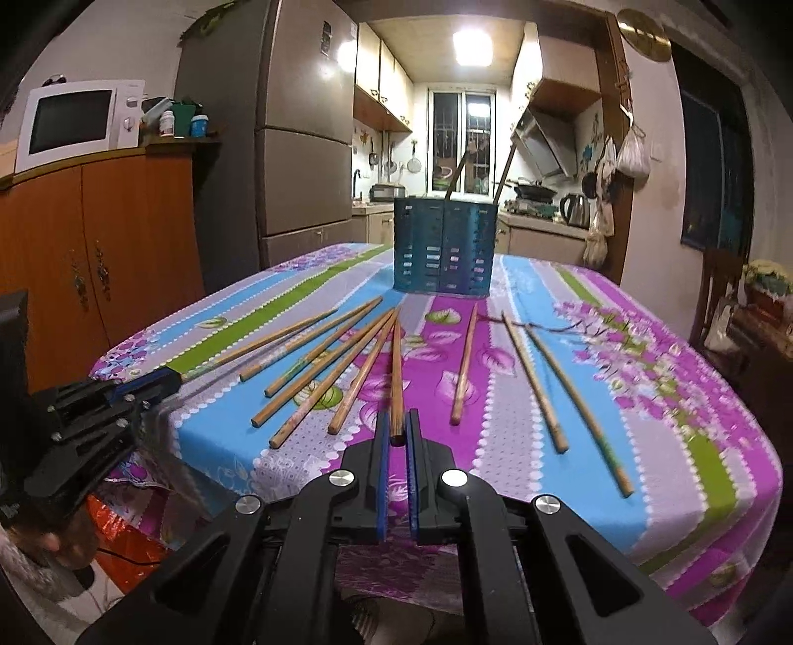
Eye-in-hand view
What does the blue perforated utensil holder measure across in m? Digits only. 0.147
What depth does the camera see the blue perforated utensil holder at in m? Digits only. 0.411
Where along the depth axis is the tall refrigerator, counting from the camera in m? Digits only. 0.771
